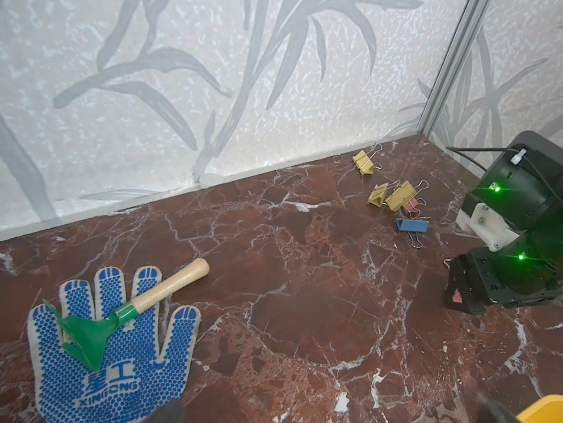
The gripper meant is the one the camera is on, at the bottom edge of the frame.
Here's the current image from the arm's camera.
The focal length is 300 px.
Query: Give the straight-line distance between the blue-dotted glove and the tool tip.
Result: 29.0 cm
